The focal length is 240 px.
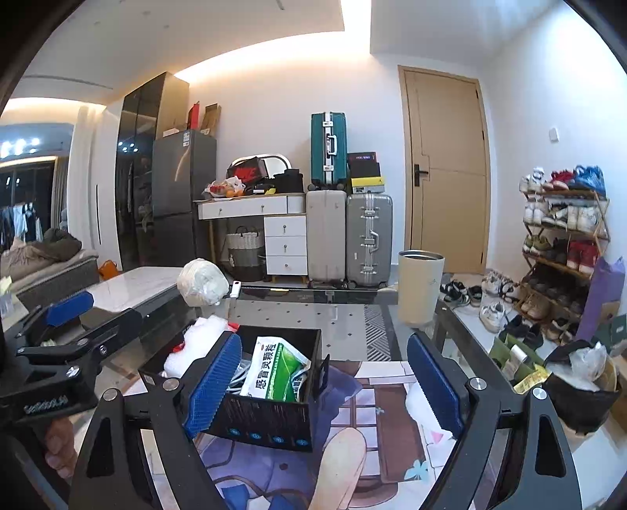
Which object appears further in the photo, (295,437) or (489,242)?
(489,242)

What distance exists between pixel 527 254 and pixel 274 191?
6.272 feet

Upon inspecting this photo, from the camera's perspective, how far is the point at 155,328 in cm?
39.1

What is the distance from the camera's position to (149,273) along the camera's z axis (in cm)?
107.0

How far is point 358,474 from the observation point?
5.94 inches

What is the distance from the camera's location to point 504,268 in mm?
1822

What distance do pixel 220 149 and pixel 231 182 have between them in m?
0.659

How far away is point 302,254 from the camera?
73.39 inches

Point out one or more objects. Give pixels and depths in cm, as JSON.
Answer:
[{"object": "pouch", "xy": [276, 371], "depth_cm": 20.3}]

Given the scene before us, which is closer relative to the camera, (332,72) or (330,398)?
(330,398)

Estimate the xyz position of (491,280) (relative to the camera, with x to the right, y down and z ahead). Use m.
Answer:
(1.346, 0.075, 1.614)

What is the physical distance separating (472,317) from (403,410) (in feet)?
4.473

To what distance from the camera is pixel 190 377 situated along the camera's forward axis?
0.226 feet

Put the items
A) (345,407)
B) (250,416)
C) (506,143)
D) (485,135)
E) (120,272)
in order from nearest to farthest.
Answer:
(250,416) → (345,407) → (506,143) → (485,135) → (120,272)

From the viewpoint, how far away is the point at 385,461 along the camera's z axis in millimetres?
162

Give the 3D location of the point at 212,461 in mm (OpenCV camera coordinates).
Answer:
(-104, 175, 151)

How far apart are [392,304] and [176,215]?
6.733 feet

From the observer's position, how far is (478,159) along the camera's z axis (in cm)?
184.1
